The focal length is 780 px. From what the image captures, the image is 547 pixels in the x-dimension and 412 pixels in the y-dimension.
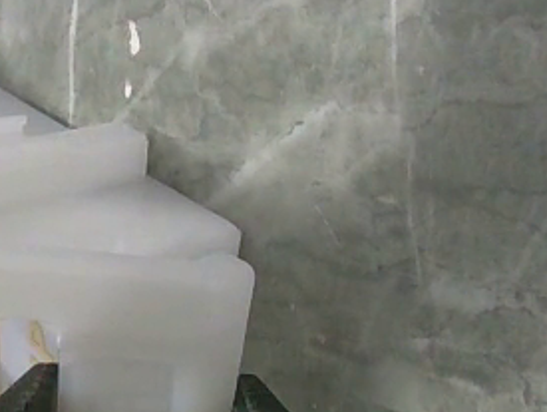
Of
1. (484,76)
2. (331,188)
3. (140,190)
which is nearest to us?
(484,76)

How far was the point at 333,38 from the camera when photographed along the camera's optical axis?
129mm

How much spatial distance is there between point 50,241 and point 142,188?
33 mm

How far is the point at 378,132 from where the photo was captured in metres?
0.13

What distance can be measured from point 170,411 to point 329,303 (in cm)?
3.4

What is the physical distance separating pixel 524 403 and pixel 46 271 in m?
0.07

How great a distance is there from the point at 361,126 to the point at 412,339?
0.116ft

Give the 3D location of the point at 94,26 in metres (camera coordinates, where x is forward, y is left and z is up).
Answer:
(0.175, 0.040, 0.040)

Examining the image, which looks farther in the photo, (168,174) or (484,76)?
(168,174)

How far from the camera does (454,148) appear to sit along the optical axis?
118 millimetres

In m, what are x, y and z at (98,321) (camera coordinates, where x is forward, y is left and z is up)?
(0.118, 0.027, -0.018)

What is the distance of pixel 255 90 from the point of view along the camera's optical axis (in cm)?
14.4

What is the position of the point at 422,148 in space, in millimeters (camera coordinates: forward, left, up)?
(121, -22, 8)

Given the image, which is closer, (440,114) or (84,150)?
(440,114)

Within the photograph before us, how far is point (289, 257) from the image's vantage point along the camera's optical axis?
145 mm

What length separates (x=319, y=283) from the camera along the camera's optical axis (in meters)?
0.14

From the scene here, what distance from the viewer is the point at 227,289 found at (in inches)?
4.70

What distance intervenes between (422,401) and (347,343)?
1.7 cm

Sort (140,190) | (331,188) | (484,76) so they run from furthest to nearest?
(140,190), (331,188), (484,76)

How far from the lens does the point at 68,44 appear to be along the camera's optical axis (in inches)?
7.25

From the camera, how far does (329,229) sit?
0.14m

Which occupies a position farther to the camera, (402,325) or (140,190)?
(140,190)

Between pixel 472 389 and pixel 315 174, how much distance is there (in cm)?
4.4
